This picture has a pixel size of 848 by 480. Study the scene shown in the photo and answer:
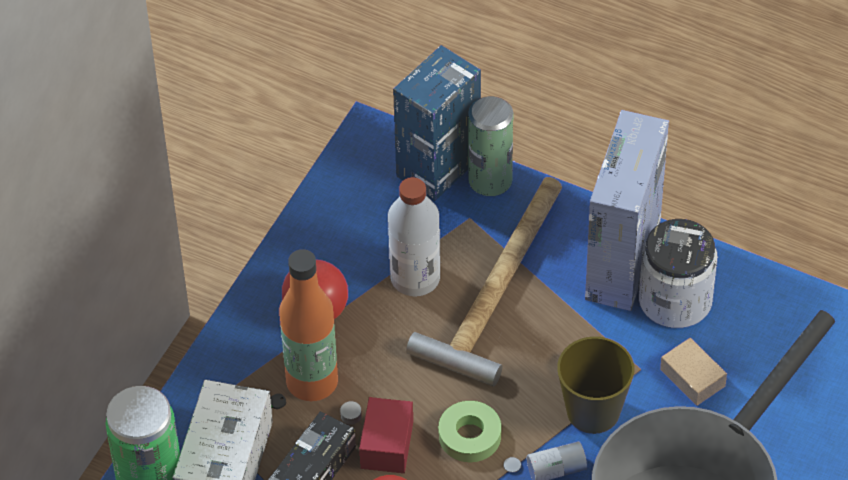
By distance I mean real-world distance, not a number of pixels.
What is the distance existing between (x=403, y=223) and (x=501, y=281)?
6.12 inches

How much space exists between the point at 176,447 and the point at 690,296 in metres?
0.616

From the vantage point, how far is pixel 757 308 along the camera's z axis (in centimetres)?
331.7

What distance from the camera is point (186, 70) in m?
4.424

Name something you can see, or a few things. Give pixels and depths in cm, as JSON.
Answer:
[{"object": "cup", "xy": [595, 382], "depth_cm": 323.5}]

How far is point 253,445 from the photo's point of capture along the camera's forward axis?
3.140 m

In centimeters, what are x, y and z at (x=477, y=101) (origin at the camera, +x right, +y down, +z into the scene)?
(6.3, -16.4, 334.0)

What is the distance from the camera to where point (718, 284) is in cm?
333.9

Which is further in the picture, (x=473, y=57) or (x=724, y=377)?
(x=473, y=57)

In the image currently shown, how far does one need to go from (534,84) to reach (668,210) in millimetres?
317

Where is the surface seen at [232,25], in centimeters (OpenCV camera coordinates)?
(-30.3, -34.0, 447.9)

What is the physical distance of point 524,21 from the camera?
4475 mm

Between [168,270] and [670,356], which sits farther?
[168,270]

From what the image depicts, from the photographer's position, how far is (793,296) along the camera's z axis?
3.327m

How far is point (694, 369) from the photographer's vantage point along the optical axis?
3.234 meters

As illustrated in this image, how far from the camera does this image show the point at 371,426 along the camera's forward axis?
10.412ft

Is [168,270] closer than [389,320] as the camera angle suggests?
No

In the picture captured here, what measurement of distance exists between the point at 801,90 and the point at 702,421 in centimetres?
137.1
